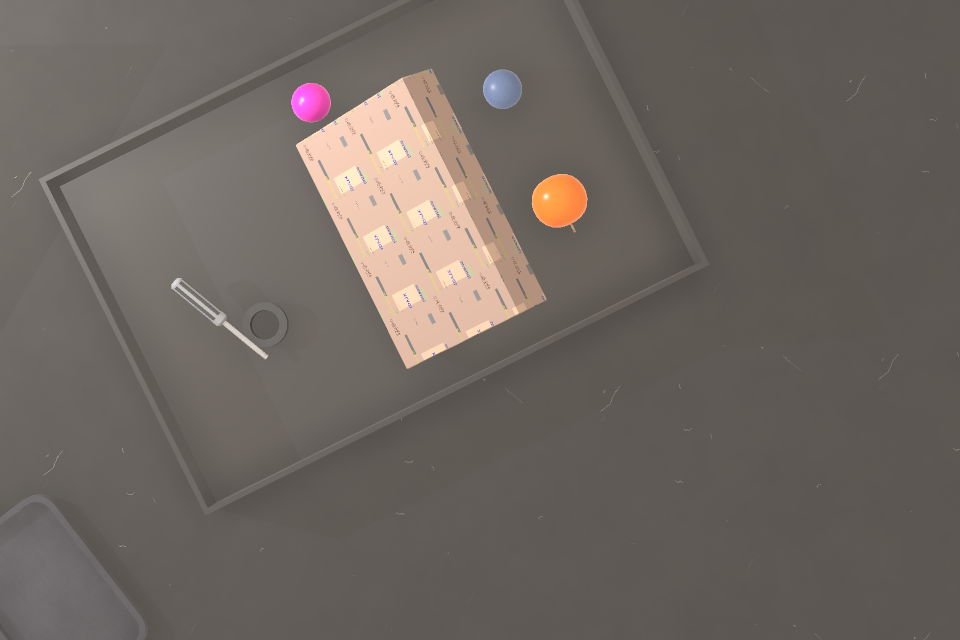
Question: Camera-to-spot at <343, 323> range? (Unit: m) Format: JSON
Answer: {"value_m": 2.22}

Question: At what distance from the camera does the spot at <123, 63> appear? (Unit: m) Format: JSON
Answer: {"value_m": 2.22}

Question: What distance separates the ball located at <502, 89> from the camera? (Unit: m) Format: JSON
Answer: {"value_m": 2.18}

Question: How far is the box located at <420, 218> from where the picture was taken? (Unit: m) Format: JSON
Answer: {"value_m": 2.11}

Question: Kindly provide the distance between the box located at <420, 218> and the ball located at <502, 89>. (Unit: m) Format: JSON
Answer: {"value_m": 0.18}

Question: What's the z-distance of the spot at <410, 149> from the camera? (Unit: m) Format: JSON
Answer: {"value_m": 2.09}

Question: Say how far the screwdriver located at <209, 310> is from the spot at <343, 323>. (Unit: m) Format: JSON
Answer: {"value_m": 0.15}

